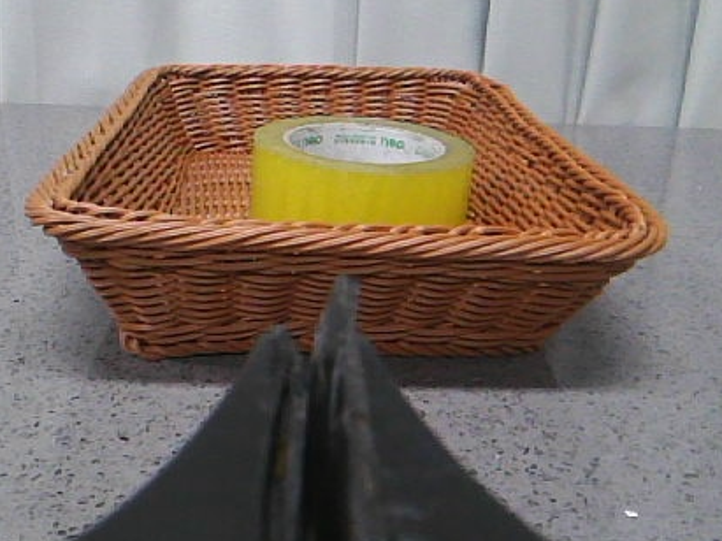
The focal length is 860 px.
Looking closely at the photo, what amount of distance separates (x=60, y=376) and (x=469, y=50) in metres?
0.544

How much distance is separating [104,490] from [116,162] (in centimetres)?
19.0

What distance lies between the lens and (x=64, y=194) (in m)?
0.319

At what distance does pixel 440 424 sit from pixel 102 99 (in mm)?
562

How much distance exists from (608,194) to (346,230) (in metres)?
0.130

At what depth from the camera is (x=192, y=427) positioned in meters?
0.304

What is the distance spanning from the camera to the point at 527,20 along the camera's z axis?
2.490 feet

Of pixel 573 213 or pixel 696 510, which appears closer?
pixel 696 510

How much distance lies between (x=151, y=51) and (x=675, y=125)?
0.493 meters

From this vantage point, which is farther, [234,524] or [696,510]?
[696,510]

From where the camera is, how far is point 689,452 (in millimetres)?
314

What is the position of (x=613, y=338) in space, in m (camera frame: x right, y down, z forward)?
(0.112, 0.029, 0.392)

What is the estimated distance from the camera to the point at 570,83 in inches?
31.17

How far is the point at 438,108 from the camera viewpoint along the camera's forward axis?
2.018 feet

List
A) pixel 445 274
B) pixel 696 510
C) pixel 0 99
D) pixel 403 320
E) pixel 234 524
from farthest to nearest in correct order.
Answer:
pixel 0 99 > pixel 403 320 > pixel 445 274 > pixel 696 510 > pixel 234 524

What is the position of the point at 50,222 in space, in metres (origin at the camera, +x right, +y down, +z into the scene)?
(-0.108, -0.017, 0.296)

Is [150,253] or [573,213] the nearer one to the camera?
[150,253]

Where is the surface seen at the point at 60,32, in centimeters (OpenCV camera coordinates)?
(-26.5, -21.0, 73.8)

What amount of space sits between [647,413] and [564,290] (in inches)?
2.20

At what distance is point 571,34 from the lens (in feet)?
2.534

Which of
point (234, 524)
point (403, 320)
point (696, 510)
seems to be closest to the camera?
point (234, 524)

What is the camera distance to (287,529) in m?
0.081

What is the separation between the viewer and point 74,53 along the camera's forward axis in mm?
747
